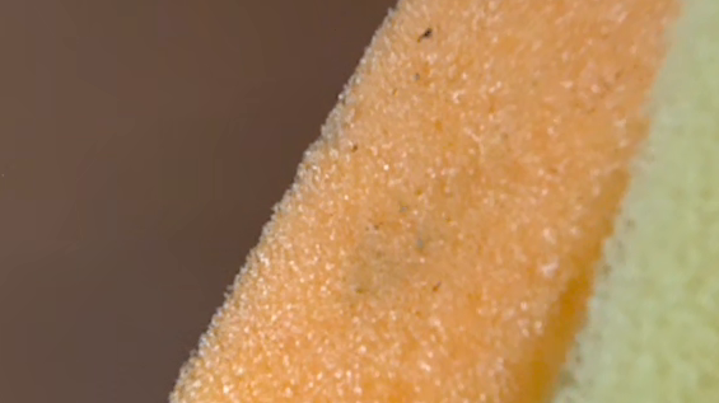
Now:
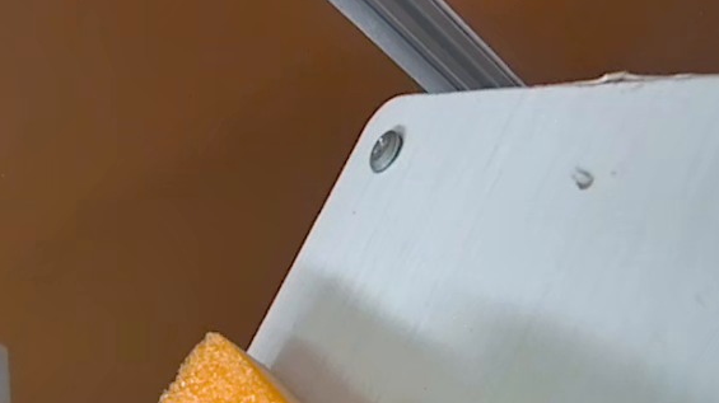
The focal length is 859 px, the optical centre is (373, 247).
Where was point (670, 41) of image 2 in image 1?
out of view
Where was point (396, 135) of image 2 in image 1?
out of view
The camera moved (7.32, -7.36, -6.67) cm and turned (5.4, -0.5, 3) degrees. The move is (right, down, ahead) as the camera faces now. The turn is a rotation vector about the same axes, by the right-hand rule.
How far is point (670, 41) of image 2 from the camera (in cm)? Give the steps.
In image 1: out of view, so can't triangulate
Depth by eye: about 55.0 cm
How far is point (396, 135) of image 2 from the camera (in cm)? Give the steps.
In image 1: out of view, so can't triangulate
Depth by eye: about 24.1 cm
